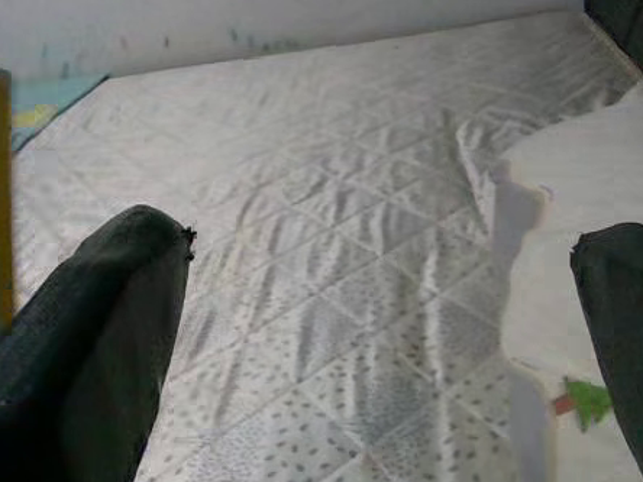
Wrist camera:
Need depth of the spot at 595,184 from the camera.
(a) 14 in
(b) 10 in
(c) 20 in
(d) 7 in
=> (c) 20 in
Could you estimate how far the spot at 345,227 is from the camera?
(a) 69 in
(b) 33 in
(c) 144 in
(d) 16 in
=> (b) 33 in
Could you estimate how far the spot at 297,213 is from the camera?
(a) 18 in
(b) 35 in
=> (b) 35 in
